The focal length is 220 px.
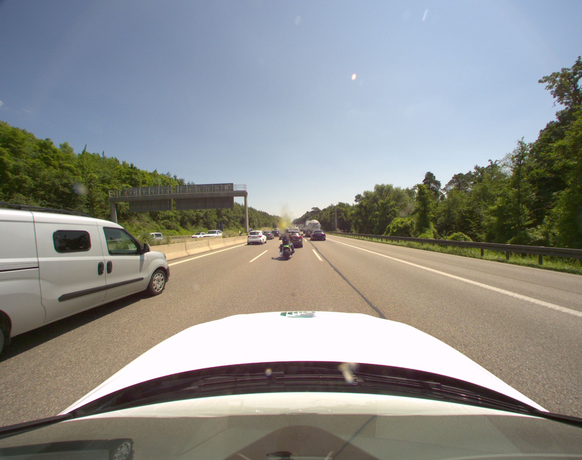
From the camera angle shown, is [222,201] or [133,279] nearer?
[133,279]

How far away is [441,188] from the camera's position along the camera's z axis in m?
64.2

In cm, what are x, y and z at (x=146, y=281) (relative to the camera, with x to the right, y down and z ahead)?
(-337, 118, 494)

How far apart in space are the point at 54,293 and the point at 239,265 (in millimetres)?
6543

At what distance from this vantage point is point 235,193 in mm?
34121

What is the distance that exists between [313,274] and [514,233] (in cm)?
2516

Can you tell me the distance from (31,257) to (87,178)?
1946 inches

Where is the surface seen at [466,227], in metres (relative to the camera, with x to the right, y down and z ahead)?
(28.25, -0.12, 35.94)

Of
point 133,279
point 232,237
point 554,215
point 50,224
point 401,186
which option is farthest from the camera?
point 401,186

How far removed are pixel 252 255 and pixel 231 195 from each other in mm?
22855

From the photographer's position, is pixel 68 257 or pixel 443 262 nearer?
pixel 68 257

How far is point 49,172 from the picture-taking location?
31236mm

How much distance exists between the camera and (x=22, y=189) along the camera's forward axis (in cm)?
2902

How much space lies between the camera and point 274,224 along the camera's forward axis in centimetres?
7986

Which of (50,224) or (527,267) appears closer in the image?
(50,224)

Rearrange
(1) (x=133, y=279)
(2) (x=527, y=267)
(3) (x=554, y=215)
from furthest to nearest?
(3) (x=554, y=215)
(2) (x=527, y=267)
(1) (x=133, y=279)

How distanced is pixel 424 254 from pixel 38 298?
14442 mm

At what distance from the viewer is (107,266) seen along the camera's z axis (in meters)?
3.90

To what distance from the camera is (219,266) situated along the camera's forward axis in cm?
923

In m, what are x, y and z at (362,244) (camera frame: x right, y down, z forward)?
(6.58, 1.51, 21.25)

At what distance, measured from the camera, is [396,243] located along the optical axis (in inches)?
795

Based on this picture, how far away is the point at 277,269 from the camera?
8.46m

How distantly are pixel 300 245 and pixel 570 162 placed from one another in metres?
22.2
